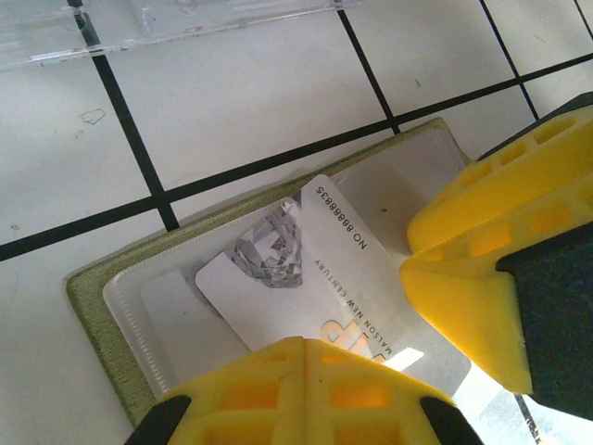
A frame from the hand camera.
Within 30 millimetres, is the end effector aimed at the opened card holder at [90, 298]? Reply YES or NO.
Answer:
NO
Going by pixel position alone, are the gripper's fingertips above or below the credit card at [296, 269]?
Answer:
below
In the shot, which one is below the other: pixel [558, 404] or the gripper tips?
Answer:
pixel [558, 404]
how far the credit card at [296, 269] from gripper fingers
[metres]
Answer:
0.028 metres
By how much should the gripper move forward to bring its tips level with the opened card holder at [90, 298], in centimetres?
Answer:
0.8 centimetres
